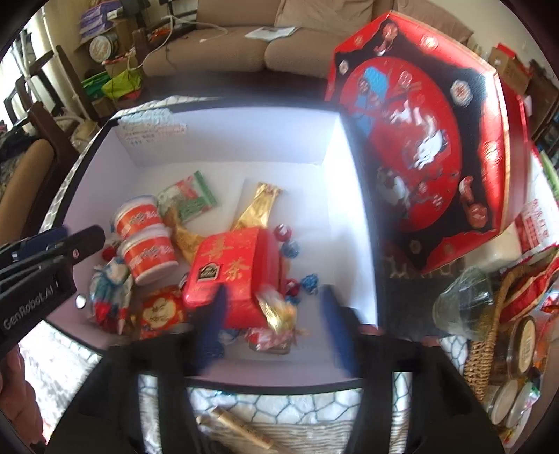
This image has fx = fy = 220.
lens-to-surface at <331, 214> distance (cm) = 27.9
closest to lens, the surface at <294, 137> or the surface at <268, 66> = surface at <294, 137>
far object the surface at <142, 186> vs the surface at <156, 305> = surface at <142, 186>
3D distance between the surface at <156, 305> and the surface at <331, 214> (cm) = 24.7
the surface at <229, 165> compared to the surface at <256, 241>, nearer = surface at <256, 241>
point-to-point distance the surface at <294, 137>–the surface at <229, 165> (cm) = 11.0
